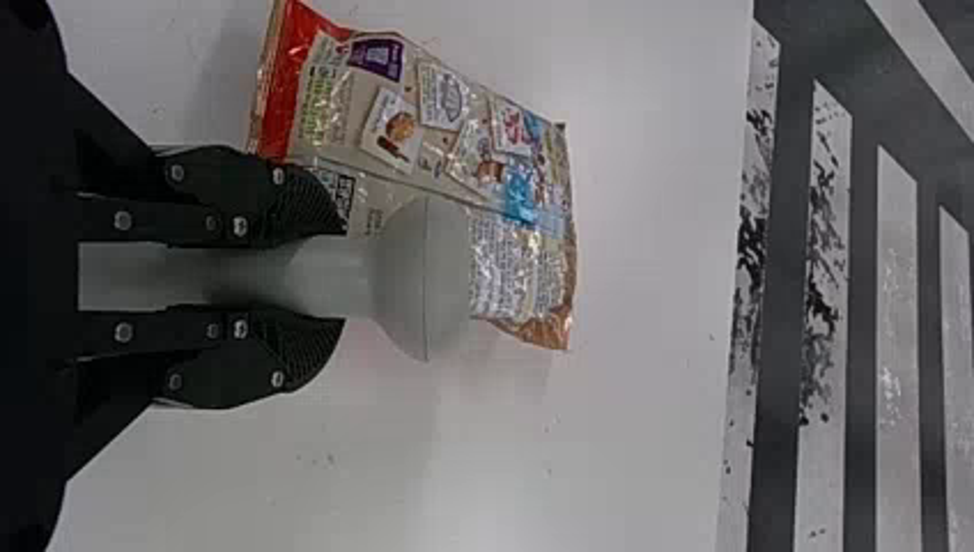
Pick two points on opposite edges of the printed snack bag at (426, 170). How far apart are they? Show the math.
Physical span ≈ 21.1 cm
Endpoints: (261, 74), (575, 256)
Span in the image = √((575 - 261)² + (256 - 74)²) = 363 px
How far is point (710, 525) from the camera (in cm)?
46.5
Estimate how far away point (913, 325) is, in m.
2.810
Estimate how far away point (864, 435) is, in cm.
233.2
